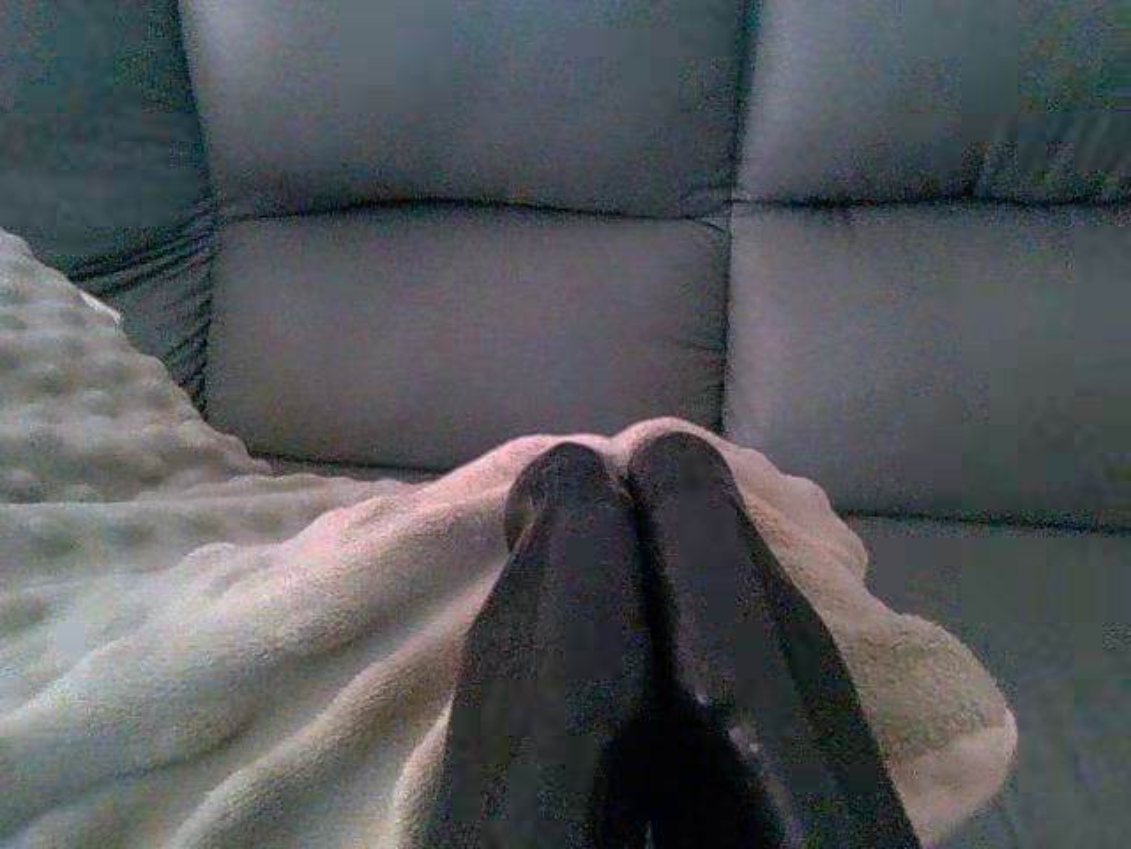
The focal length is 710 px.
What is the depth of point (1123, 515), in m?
0.604
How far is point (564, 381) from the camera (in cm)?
67.8
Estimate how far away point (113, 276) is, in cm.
74.2
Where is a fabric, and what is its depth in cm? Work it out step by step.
Location: (928, 363)
Edge pixels: (927, 513), (930, 206)
Apparent size = √((930 - 927)² + (513 - 206)²) = 307 px
Actual size ≈ 27.2 cm
Distance = focal length × actual size / apparent size = 710 × 27.2 / 307 = 62.9 cm
